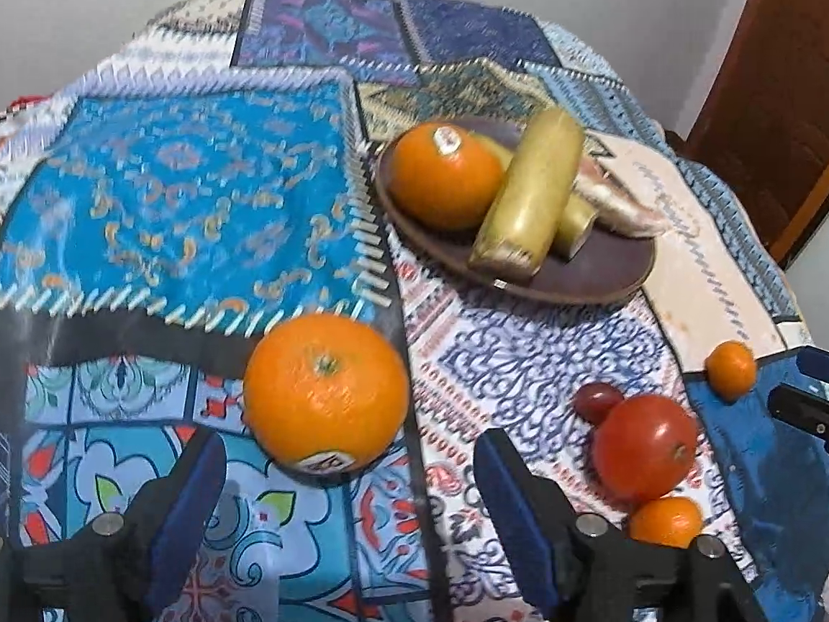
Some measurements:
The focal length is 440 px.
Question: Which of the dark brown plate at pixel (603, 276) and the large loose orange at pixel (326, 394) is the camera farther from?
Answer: The dark brown plate.

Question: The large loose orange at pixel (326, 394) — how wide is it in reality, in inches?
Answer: Approx. 2.4 inches.

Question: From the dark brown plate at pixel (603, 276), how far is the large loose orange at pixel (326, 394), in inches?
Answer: Approx. 7.3 inches.

